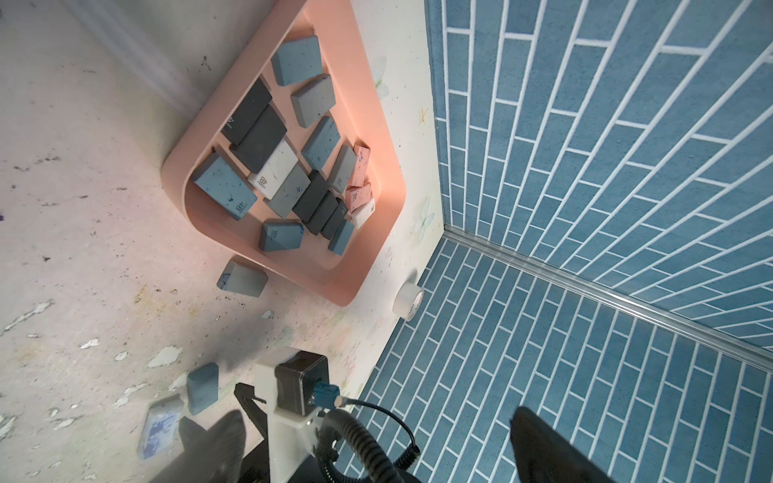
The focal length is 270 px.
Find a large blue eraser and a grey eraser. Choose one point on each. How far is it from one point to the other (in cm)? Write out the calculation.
Large blue eraser: at (296, 61), depth ≈ 21.1 cm
Grey eraser: at (296, 183), depth ≈ 25.6 cm
Offset in the image plane ≈ 7.9 cm
Depth offset = 25.6 - 21.1 = 4.5 cm
Total distance = √(offset in the image plane² + depth offset²) = √(7.9² + 4.5²) = 9.1 cm
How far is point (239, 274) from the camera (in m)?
0.248
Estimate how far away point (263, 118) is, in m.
0.207
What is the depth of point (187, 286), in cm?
21.8
